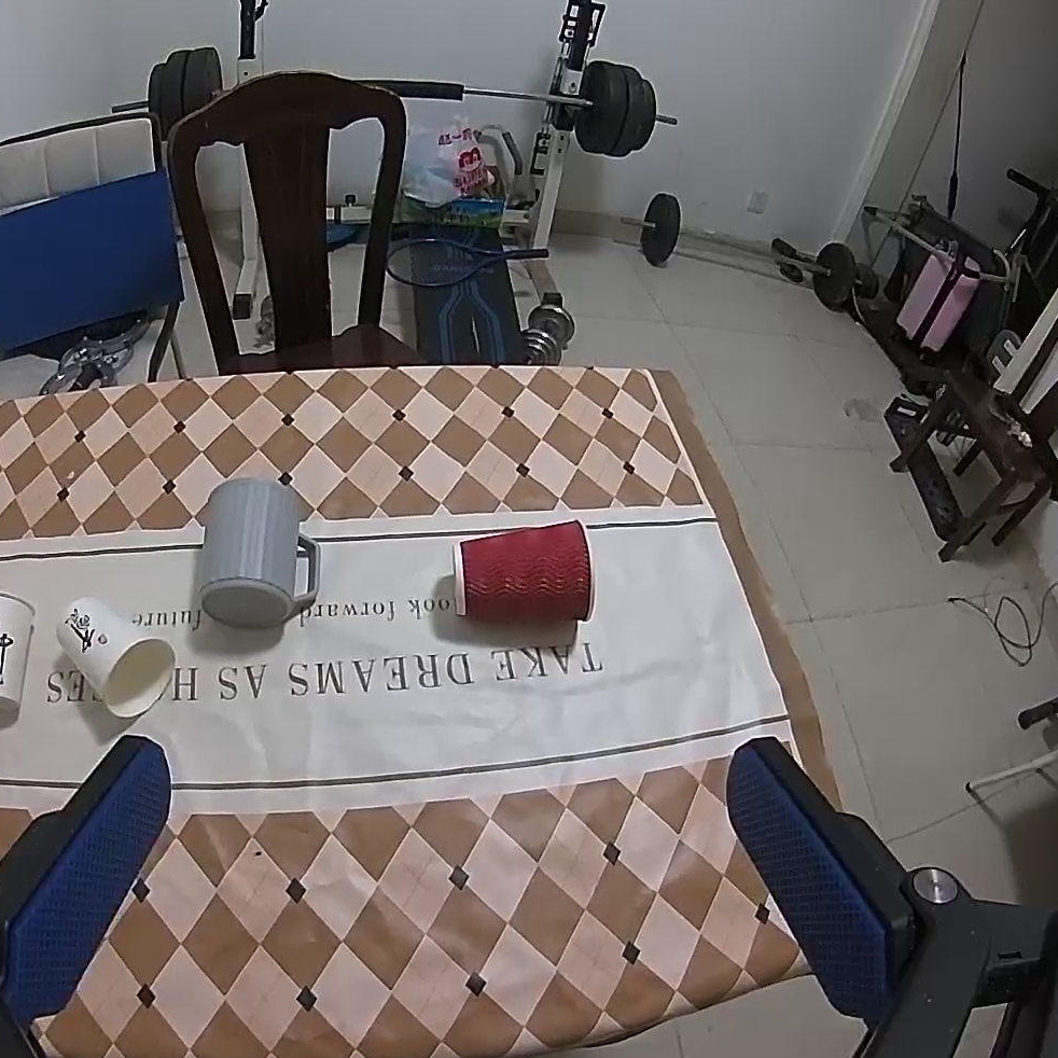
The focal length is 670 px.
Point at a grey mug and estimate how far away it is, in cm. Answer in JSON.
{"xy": [247, 566], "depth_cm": 51.0}
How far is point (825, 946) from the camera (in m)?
0.07
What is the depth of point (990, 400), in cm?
157.1
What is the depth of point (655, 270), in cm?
246.1
